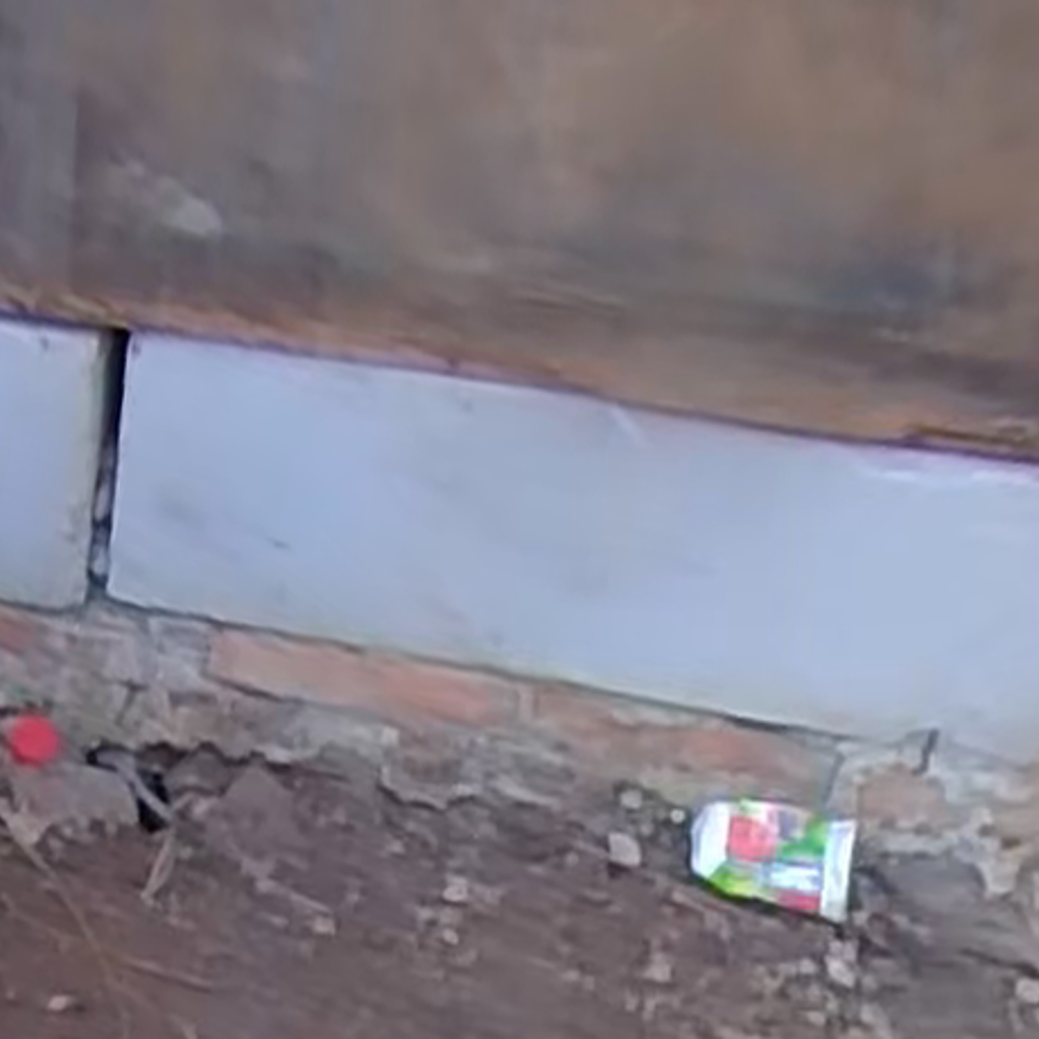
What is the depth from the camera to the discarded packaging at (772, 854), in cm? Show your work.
Edge pixels: (689, 836), (851, 872)
True size parallel to the image plane ≈ 10.4 cm
Apparent size = √((851 - 689)² + (872 - 836)²) = 166 px
Focal length ≈ 1790 px
Distance = focal length · true size / apparent size = 1790 · 10.4 / 166 = 112.1 cm
